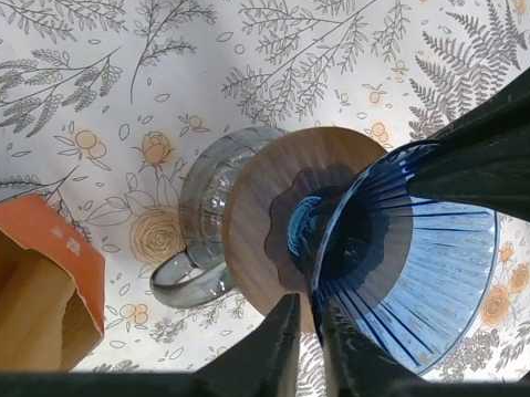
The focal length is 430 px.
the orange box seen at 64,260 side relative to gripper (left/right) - Left.
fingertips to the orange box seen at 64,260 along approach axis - 0.6 inches.
